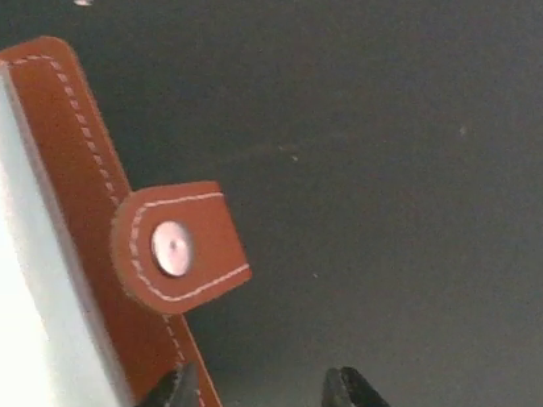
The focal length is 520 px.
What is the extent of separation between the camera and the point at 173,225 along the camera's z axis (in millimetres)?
97

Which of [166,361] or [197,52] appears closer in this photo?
[166,361]

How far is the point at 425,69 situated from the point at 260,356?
0.10 metres

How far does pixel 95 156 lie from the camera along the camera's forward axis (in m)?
0.11

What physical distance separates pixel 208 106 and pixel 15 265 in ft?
0.20

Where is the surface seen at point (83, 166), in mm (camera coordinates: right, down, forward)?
(-39, -8, 105)

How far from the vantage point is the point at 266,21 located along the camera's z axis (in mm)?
142

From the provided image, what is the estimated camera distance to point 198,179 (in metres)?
0.13

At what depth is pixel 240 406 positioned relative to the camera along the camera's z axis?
0.13 m

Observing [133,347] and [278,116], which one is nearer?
[133,347]

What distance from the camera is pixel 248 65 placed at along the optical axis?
0.14 m

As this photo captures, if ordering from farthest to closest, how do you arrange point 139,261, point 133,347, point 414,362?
point 414,362, point 133,347, point 139,261

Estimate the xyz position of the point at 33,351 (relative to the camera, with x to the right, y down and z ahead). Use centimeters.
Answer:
(-4.9, 3.1, 10.3)

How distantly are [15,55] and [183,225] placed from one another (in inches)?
1.91

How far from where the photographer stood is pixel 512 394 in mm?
169

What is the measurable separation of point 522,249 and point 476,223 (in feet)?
0.07

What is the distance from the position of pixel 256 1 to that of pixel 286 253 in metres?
0.07

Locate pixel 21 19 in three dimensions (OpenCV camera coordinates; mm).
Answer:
(-58, -43, 118)

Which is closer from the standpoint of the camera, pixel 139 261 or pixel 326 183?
pixel 139 261

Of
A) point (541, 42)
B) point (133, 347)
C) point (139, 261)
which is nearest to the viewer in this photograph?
point (139, 261)

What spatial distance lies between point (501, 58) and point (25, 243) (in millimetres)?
154

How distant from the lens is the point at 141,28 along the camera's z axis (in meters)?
0.13

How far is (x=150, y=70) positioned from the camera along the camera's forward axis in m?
0.13
